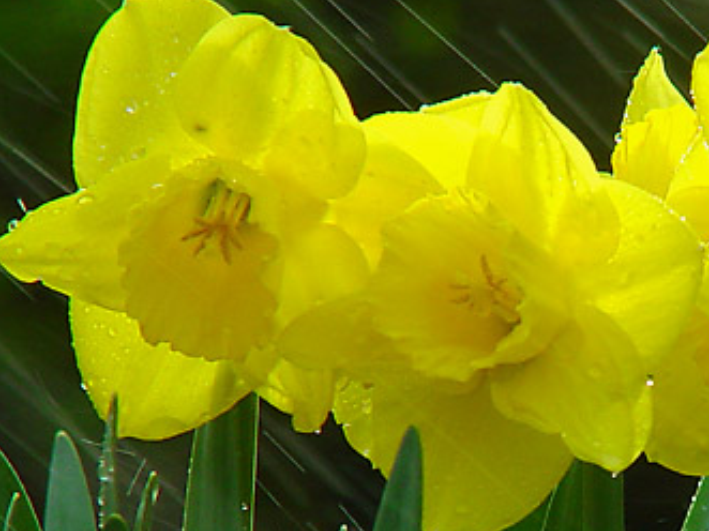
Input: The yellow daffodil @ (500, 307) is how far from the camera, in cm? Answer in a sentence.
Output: From where the picture was taken, the yellow daffodil @ (500, 307) is about 47.6cm away.
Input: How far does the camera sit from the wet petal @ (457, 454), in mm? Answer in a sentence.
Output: The estimated depth of the wet petal @ (457, 454) from the camera is 486mm.
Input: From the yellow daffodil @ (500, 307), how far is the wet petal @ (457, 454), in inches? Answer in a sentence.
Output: The estimated distance from the wet petal @ (457, 454) to the yellow daffodil @ (500, 307) is 1.2in.
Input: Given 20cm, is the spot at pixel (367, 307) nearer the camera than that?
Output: No
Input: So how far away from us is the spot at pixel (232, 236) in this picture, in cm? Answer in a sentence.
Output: The spot at pixel (232, 236) appears at a camera distance of 46.9cm.
